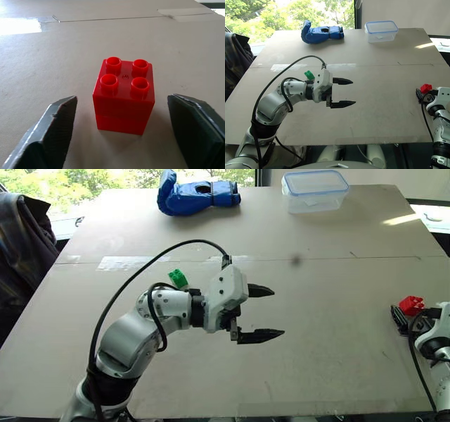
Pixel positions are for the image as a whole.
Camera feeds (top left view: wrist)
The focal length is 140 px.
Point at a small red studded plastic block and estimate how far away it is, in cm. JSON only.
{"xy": [123, 95], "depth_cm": 7.1}
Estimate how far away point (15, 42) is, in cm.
17.4
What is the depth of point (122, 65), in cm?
9.0
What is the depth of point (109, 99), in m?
0.07
